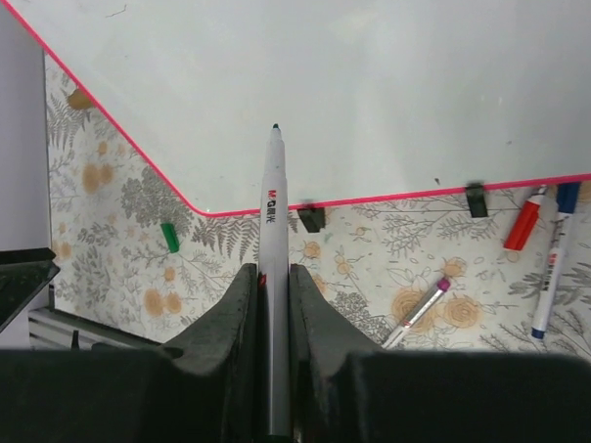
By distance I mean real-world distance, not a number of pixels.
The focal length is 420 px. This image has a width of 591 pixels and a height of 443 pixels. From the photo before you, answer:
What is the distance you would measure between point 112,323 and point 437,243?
496mm

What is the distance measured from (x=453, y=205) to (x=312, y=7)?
204mm

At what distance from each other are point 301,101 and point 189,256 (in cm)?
29.3

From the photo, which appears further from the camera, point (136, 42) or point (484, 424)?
point (136, 42)

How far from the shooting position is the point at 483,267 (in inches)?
14.19

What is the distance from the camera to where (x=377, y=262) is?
40.8 cm

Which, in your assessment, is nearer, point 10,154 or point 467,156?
point 467,156

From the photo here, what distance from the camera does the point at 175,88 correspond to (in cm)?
34.2

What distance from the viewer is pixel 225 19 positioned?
0.281 meters

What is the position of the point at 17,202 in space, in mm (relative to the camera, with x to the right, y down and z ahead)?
(-504, -34, 738)

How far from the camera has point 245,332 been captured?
0.091m

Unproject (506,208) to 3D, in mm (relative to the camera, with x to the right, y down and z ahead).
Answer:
(170, -10, 348)

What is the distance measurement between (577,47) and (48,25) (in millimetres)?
372

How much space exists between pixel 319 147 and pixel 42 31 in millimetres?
247

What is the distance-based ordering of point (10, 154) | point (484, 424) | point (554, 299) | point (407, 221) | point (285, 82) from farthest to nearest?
point (10, 154) > point (407, 221) > point (554, 299) > point (285, 82) > point (484, 424)

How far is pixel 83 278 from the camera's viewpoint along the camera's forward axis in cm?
66.1

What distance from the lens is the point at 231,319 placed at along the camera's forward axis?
0.312 ft

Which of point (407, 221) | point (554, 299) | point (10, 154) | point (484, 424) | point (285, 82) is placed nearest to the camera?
point (484, 424)

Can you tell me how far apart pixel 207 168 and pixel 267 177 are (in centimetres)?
26.7

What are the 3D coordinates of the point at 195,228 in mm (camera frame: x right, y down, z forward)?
(-126, 9, 527)

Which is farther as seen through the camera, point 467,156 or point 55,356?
point 467,156

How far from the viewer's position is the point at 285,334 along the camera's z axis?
0.111 metres

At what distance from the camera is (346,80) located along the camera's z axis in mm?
292
